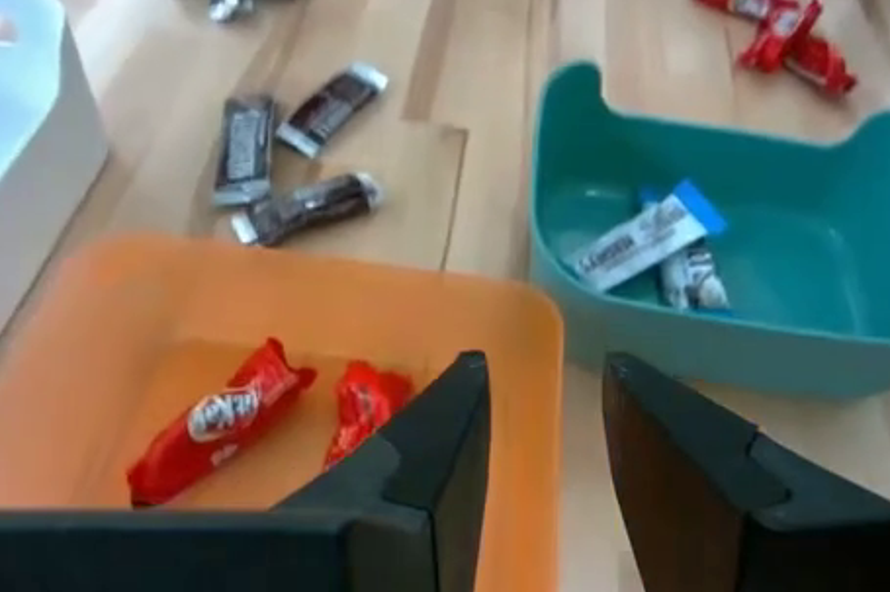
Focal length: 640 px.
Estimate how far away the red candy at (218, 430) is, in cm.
25.8
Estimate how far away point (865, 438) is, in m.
0.296
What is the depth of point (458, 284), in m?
0.246
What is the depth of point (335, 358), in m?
0.285
